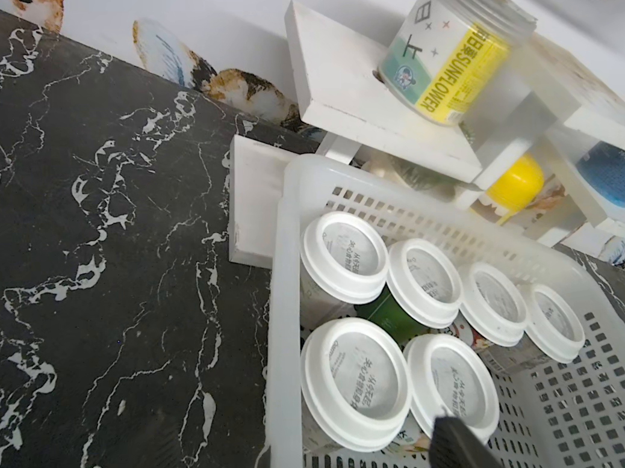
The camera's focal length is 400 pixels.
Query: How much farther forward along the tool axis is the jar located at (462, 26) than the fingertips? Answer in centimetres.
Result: 24.0 centimetres
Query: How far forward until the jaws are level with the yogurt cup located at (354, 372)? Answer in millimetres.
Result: 110 millimetres
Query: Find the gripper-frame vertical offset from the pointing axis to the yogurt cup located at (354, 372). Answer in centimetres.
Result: down by 10.0 centimetres
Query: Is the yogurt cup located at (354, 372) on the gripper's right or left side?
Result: right
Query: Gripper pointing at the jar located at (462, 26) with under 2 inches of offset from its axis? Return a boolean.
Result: false
